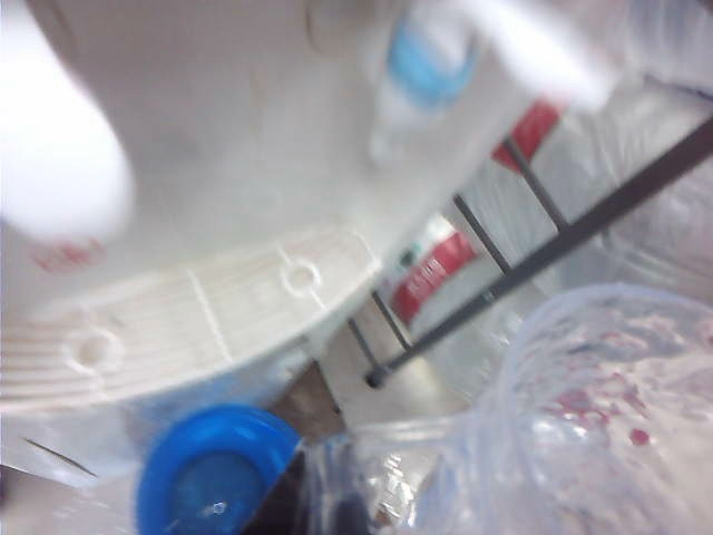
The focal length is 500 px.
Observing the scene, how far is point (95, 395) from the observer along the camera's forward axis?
25.5 centimetres

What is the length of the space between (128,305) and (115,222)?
72mm

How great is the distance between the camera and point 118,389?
0.259 m

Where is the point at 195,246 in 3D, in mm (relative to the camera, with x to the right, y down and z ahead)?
(-92, -12, 274)

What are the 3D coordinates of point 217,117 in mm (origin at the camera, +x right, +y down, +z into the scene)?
(-54, -55, 184)

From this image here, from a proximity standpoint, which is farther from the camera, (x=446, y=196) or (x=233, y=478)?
(x=233, y=478)

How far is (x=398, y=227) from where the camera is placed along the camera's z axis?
12.08 inches

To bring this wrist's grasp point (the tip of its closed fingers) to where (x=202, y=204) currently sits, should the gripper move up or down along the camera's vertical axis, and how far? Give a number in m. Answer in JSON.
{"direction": "up", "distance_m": 0.068}

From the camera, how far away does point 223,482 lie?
0.689m

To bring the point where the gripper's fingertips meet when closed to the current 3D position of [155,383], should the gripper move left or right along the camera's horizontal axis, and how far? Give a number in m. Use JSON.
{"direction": "left", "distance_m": 0.101}

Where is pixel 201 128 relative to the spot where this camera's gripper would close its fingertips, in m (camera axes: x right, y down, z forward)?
(-0.051, -0.089, 0.091)

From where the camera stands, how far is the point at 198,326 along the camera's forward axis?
0.281 meters

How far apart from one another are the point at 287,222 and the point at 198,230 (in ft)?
0.175

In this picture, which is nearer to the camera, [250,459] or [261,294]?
[261,294]

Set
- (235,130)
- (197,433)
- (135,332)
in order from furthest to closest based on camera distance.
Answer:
(197,433) > (135,332) > (235,130)

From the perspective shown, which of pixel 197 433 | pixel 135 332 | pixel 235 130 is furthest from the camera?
pixel 197 433

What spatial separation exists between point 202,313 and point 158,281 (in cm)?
3.0

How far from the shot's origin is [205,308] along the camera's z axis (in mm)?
286

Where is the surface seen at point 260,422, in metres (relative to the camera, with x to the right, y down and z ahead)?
(-0.132, 0.193, 0.634)

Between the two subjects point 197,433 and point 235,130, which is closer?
point 235,130

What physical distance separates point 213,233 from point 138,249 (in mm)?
37

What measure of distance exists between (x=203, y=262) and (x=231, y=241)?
2.2 cm

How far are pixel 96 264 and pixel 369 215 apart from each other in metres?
0.152

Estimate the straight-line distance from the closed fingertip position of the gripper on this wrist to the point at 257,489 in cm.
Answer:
67.5

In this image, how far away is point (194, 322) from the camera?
28.1 centimetres

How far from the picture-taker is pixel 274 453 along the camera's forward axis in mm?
675

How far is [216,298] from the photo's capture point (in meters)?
0.290
